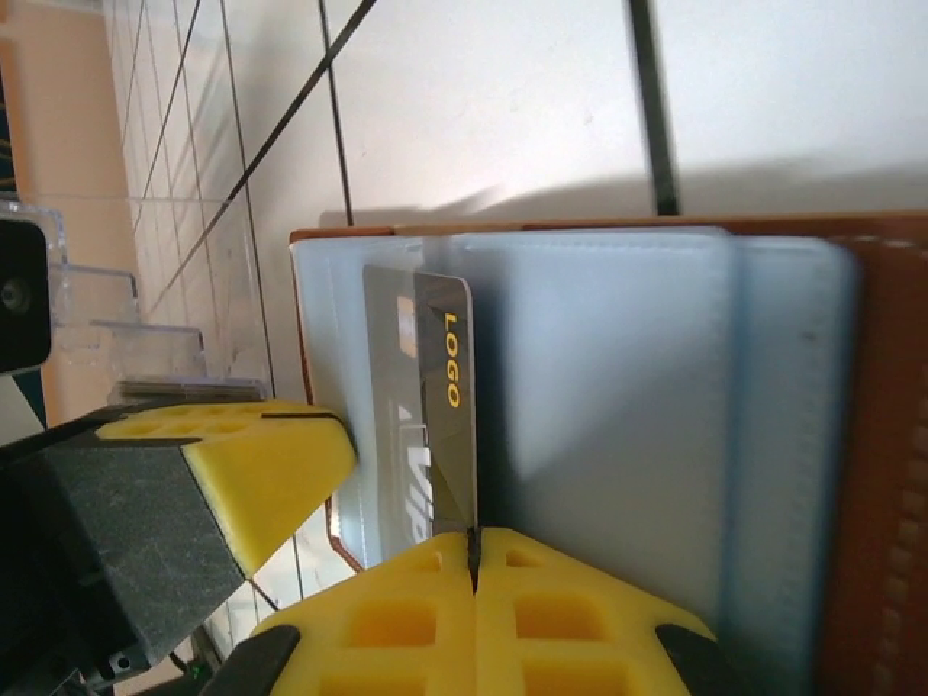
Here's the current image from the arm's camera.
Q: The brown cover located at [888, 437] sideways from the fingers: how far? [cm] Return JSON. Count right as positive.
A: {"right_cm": 4}
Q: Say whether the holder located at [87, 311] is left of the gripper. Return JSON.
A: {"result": true}
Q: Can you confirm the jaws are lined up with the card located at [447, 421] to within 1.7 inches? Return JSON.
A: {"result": true}
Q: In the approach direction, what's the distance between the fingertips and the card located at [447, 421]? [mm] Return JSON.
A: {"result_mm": 11}
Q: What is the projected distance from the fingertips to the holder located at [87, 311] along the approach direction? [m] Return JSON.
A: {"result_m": 0.13}
